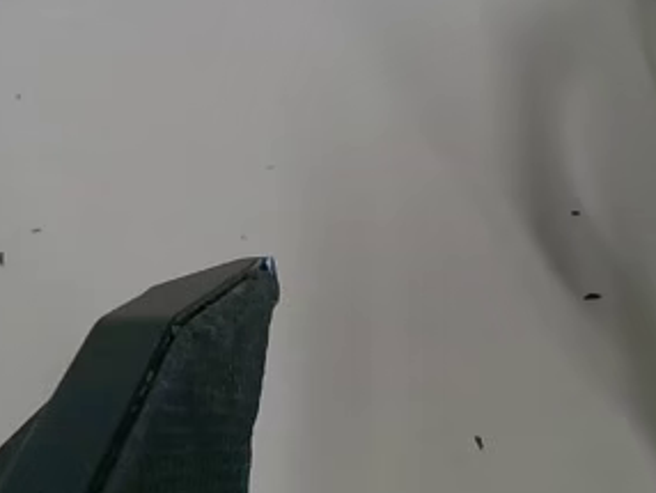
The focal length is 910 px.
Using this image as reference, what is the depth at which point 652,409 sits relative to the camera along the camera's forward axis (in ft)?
0.771

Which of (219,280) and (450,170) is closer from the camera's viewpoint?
(219,280)

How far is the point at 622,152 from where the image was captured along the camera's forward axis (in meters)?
0.300

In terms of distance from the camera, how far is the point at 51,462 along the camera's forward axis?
2.68 inches

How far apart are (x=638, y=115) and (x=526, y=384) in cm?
13.2

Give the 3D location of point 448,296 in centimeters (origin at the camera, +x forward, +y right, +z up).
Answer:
(24.6, 3.3, -1.4)

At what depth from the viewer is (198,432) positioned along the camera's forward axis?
80 mm

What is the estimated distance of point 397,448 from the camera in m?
0.213

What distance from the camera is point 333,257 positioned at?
245 mm

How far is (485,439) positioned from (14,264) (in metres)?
0.118

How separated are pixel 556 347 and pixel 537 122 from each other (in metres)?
0.092

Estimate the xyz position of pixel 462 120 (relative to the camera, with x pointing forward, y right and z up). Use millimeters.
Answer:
(293, 44, 41)

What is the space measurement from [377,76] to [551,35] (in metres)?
0.082

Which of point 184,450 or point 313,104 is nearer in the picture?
point 184,450

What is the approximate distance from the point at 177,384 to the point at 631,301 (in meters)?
0.209

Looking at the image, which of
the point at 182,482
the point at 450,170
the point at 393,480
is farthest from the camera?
the point at 450,170

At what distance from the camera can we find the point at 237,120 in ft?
0.887

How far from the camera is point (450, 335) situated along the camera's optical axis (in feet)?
0.781

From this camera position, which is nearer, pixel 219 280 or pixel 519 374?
pixel 219 280

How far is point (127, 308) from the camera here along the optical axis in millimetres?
87

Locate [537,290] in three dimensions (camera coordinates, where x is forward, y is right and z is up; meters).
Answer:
(0.254, 0.060, -0.013)

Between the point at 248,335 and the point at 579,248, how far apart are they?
0.624 feet

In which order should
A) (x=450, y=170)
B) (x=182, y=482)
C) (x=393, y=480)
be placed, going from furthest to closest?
(x=450, y=170) > (x=393, y=480) > (x=182, y=482)
